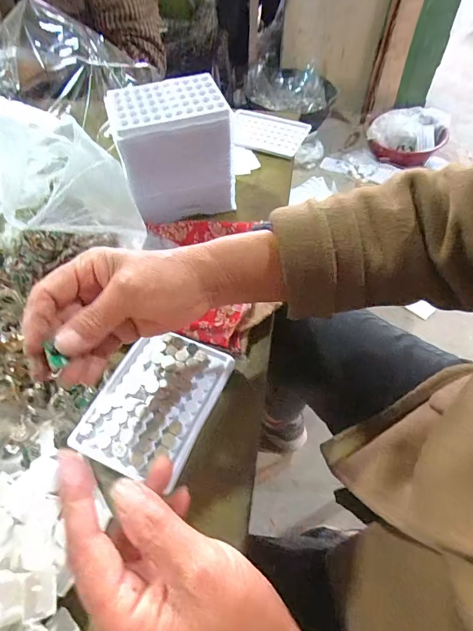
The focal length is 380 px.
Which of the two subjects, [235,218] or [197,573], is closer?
[197,573]

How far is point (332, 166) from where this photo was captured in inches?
67.23

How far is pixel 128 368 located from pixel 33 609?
0.180 meters

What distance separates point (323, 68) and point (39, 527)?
214.5 cm

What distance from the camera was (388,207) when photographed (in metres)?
0.285

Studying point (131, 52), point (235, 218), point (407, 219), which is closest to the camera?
point (407, 219)

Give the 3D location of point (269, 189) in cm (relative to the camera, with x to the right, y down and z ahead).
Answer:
(4.5, -17.4, 52.0)

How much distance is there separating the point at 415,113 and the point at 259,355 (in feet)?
5.697

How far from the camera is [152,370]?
34.5 cm

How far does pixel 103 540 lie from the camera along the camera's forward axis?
7.14 inches

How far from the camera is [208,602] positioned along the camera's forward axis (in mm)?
166

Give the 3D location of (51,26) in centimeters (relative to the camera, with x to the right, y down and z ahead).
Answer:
(-23.8, -37.2, 48.5)

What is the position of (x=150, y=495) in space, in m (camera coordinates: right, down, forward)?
(-0.045, 0.094, 0.198)

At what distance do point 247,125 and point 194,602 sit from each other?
2.009ft

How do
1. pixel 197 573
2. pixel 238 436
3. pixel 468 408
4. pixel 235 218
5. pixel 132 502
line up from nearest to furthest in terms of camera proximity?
pixel 197 573, pixel 132 502, pixel 468 408, pixel 238 436, pixel 235 218

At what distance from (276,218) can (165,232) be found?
0.204m

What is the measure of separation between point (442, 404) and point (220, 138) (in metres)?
0.357

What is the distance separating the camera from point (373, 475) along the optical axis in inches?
13.95

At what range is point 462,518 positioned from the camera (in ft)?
0.643

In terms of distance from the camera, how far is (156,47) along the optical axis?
2.607ft

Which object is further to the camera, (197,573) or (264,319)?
(264,319)

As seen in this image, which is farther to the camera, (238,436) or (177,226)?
(177,226)

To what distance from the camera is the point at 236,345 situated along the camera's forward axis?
0.374 meters
